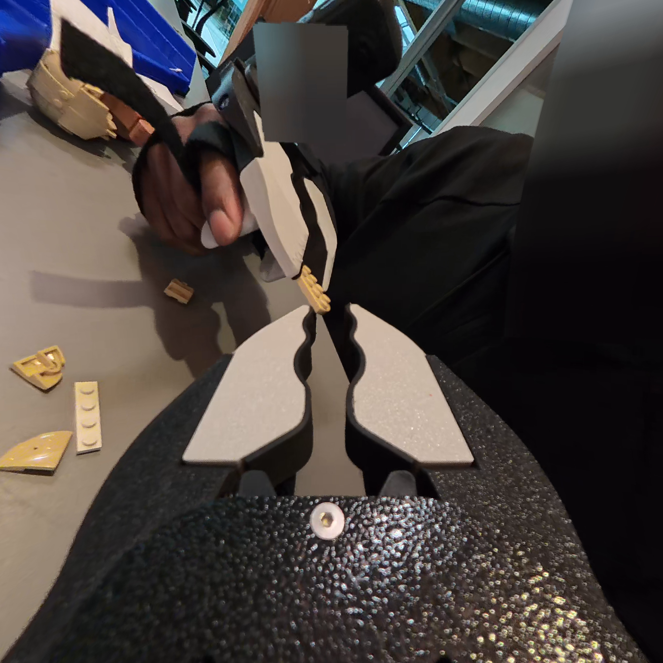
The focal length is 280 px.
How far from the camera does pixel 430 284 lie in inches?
11.32

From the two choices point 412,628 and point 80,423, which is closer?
point 412,628

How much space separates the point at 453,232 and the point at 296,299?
183 mm

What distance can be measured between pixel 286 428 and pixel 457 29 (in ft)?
15.992

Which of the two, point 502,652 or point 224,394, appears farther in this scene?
point 224,394

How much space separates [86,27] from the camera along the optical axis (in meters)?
0.275

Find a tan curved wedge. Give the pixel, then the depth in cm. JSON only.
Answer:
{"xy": [36, 455], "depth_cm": 10.4}

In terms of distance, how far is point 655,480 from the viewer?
181 mm

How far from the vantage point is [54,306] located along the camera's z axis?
143mm

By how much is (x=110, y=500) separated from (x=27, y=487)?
84 mm

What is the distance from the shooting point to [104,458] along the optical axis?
12.1 centimetres

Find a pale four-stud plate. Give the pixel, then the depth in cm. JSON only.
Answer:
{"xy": [88, 418], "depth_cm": 12.2}

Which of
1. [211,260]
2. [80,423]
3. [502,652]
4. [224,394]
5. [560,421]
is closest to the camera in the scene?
[502,652]

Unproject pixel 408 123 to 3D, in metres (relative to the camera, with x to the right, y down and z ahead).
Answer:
(0.197, -0.531, 0.711)

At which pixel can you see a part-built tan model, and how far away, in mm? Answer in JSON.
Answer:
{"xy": [68, 104], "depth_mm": 206}

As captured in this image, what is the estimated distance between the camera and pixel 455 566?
1.73 inches

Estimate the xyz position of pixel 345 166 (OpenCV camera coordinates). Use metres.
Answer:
(0.020, -0.242, 0.408)

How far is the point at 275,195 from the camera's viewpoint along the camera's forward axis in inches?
5.05

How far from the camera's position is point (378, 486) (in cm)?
21.7

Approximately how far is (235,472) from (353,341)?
0.184 ft
